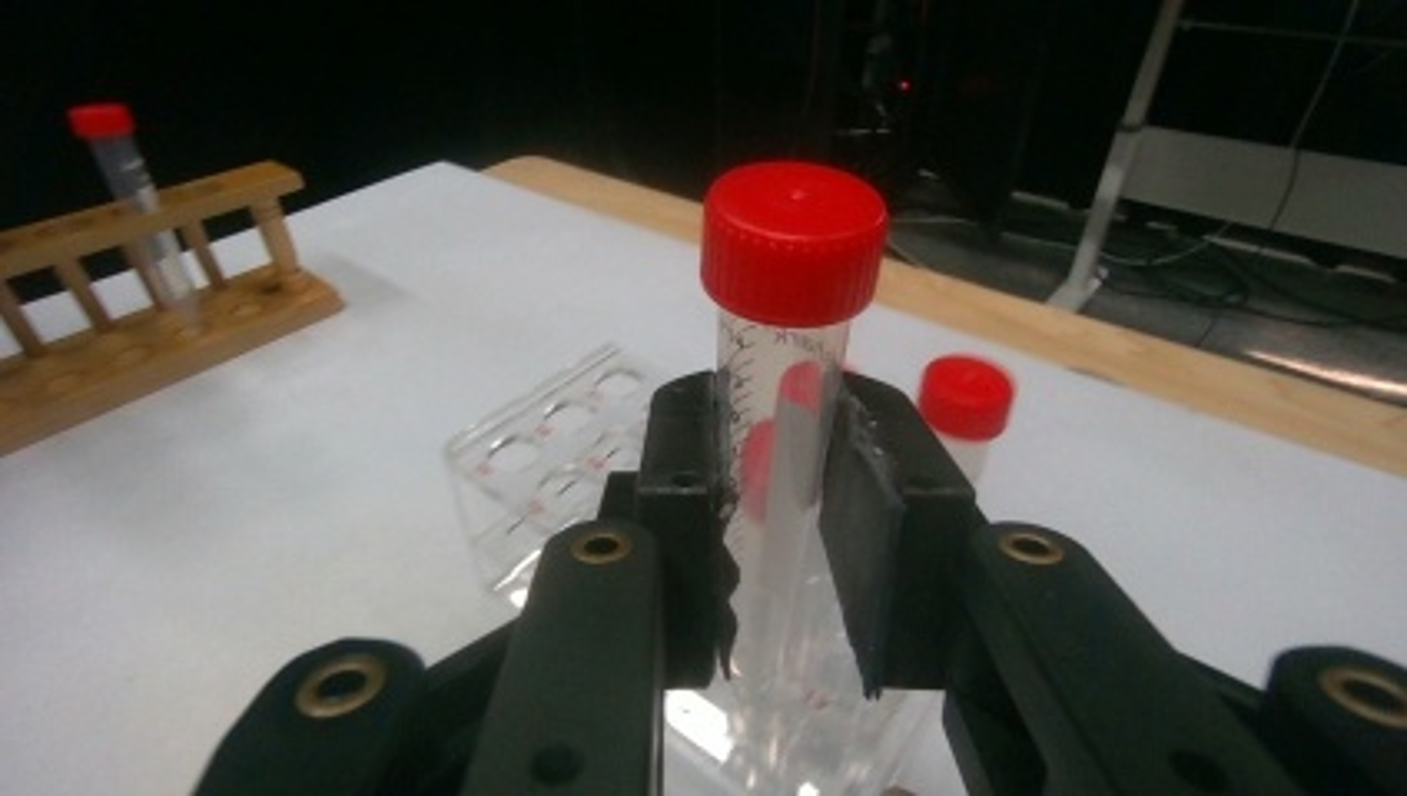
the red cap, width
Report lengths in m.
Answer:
It measures about 0.017 meters.
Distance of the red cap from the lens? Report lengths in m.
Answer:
I'd estimate 0.063 meters.
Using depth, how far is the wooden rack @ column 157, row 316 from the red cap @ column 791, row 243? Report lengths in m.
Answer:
It comes to 0.471 meters.
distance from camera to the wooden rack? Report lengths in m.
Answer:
Close to 0.408 meters.
